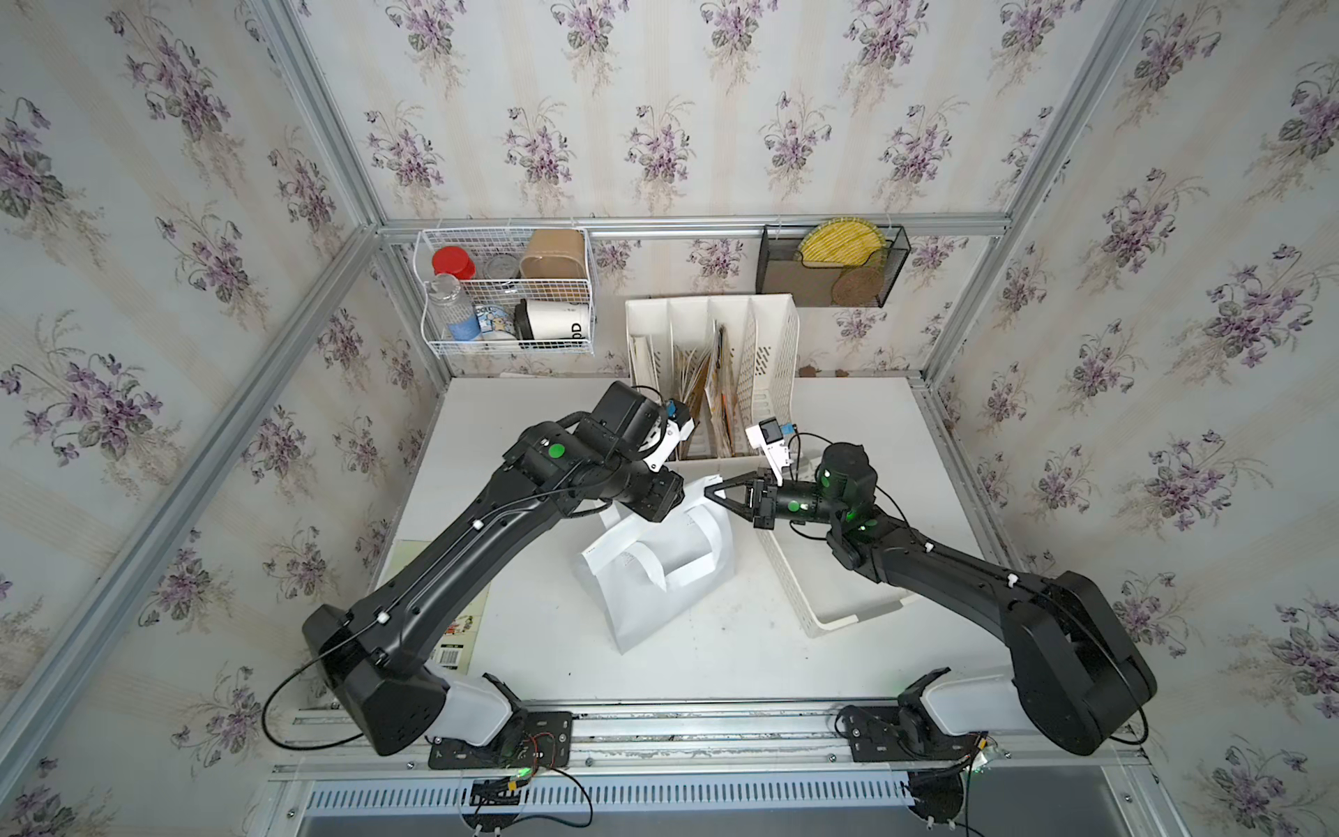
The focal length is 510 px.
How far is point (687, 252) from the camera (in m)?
1.04
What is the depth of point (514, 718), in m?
0.65
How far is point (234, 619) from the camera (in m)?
0.67
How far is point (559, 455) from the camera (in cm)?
47.2
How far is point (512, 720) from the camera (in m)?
0.64
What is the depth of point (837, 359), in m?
1.25
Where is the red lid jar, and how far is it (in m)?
(455, 260), 0.933 m
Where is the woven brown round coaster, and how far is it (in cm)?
(854, 287), 99.0 cm
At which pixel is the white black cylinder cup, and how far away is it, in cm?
(533, 320), 93.6 cm
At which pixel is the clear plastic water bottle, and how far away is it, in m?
(458, 317), 0.924 m
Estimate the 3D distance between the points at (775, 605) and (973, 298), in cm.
76.4
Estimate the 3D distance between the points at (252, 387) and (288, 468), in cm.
15.7
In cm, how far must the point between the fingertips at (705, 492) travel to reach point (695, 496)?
1.7
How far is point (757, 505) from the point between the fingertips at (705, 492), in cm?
7.9
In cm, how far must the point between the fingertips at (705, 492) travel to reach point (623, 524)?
13.1
